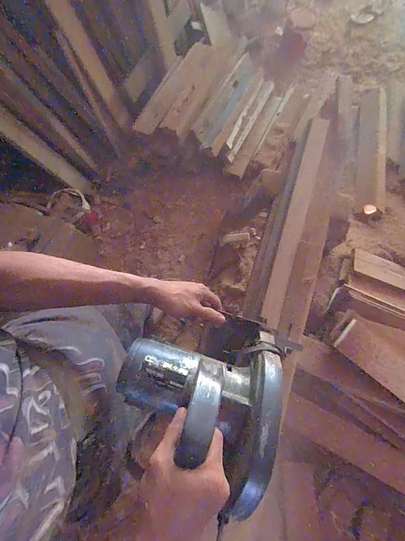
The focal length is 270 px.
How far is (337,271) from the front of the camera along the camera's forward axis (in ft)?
3.948

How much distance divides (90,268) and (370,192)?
148.0 cm

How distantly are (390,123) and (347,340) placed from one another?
1.403 metres

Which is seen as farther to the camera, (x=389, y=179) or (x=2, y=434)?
(x=389, y=179)

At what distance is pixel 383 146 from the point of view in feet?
4.838

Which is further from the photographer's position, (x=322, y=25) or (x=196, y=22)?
(x=322, y=25)

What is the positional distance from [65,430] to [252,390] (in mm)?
229

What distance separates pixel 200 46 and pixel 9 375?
80.89 inches

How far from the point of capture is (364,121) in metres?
1.491

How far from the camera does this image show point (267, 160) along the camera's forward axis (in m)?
1.573

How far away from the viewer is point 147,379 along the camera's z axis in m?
0.375

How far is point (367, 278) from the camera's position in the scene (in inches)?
46.12

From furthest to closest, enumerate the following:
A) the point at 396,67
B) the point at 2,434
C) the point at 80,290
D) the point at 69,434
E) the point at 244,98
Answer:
the point at 396,67 → the point at 244,98 → the point at 80,290 → the point at 69,434 → the point at 2,434

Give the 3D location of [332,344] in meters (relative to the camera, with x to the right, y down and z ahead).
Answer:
(0.445, 0.249, 0.959)

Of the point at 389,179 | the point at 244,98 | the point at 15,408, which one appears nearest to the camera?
the point at 15,408

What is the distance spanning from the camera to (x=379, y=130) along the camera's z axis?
1505 mm

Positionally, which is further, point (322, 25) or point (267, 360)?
point (322, 25)

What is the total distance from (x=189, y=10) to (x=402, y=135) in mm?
1645

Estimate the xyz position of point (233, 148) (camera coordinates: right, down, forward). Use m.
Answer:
(0.173, -0.694, 1.503)

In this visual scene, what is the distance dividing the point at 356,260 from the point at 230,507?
111.3cm

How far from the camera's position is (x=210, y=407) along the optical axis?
314 millimetres

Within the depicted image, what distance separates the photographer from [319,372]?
3.238 feet

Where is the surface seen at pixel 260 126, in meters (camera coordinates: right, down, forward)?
(0.349, -0.878, 1.608)
